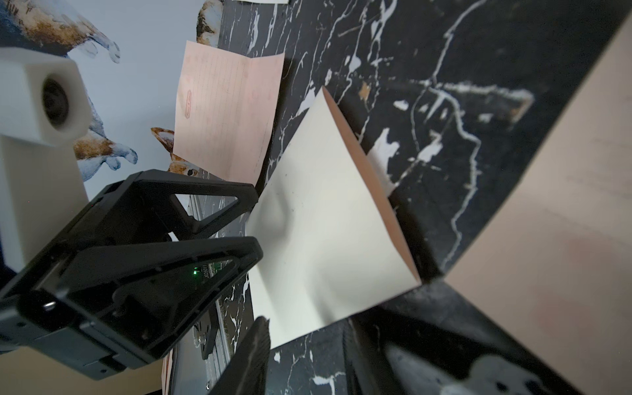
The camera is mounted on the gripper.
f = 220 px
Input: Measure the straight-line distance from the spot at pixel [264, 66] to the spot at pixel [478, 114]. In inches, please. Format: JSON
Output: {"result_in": 7.3}
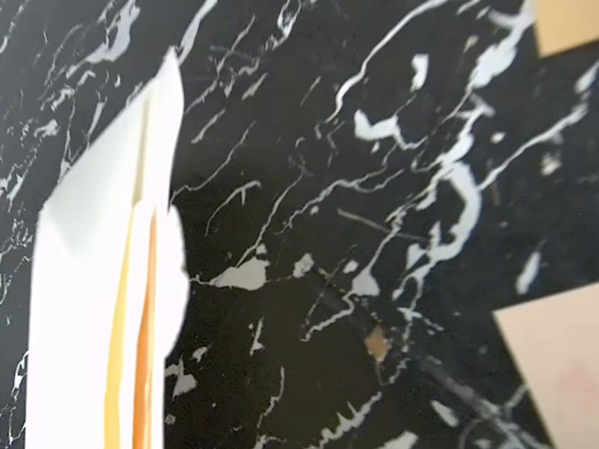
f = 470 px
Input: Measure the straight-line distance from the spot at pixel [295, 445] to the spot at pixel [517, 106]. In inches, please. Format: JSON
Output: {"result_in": 4.3}
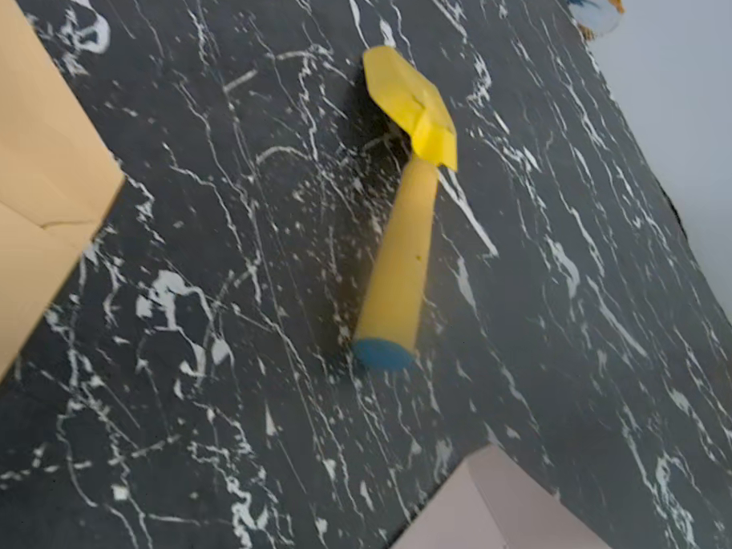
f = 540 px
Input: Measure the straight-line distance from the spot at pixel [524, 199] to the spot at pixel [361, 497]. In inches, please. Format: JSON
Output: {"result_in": 10.1}
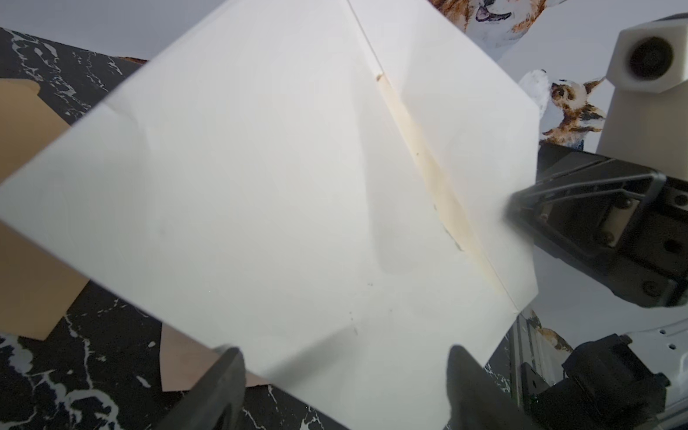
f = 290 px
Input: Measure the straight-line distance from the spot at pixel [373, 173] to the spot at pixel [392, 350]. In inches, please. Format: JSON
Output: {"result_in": 3.2}
